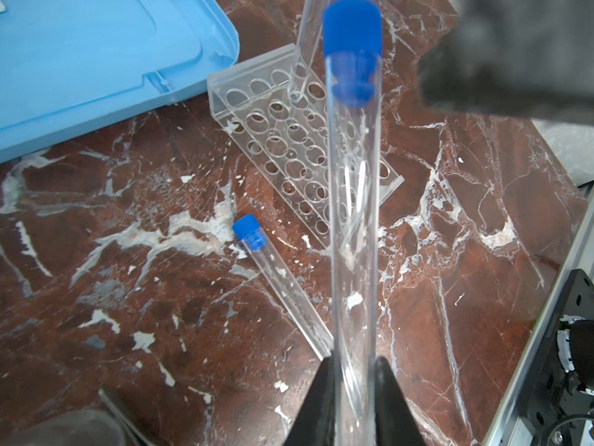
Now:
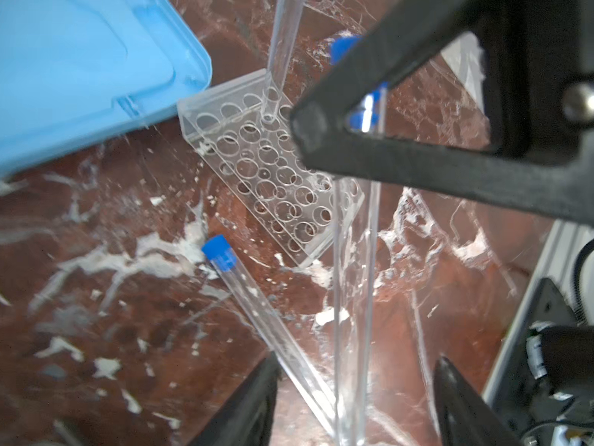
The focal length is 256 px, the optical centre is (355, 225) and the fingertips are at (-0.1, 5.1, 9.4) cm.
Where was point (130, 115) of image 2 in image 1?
[160, 91]
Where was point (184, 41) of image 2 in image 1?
[211, 16]
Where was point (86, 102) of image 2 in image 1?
[117, 77]
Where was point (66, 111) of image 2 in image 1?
[99, 86]
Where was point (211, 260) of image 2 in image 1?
[241, 239]
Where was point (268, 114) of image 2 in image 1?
[295, 92]
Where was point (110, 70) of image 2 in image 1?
[139, 45]
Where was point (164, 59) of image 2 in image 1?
[191, 35]
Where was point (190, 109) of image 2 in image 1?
[220, 84]
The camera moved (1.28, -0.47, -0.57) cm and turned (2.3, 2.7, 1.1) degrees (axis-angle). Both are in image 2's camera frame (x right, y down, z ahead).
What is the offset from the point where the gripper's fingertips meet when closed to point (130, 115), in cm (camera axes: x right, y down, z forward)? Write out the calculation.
In image 1: (160, 91)
Lens distortion: small
Without the rotation = (160, 91) rotated by (-2.3, -2.7, -1.1) degrees = (142, 103)
Shift in x = 142 - 130 = 12 px
Pixels from centre = 142 - 355 = -213 px
Depth = (focal length * move right - pixels from centre * move ahead) / shift = (256 * 1.28 - (-213) * (-0.57)) / 12 = (327.68 - 121.41) / 12 = 206.27 / 12 = 17.2 cm
Right of the camera ~ -15.1 cm
Down from the camera ~ -7.0 cm
Offset = (right, down, depth) - fingertips = (-15.1, -7.0, 17.2) - (-0.1, 5.1, 9.4) = (-15.0, -12.1, 7.8) cm
Would closing now pinch that exact spot? no
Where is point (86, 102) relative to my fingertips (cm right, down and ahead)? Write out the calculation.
In image 1: (117, 77)
Lens distortion: small, but non-square pixels can throw off triangulation
Depth ~ 16.9 cm
Right of the camera ~ -17.8 cm
Down from the camera ~ -7.6 cm
Offset = (right, down, depth) - fingertips = (-17.8, -7.6, 16.9) - (-0.1, 5.1, 9.4) = (-17.7, -12.7, 7.5) cm
Would closing now pinch that exact spot? no
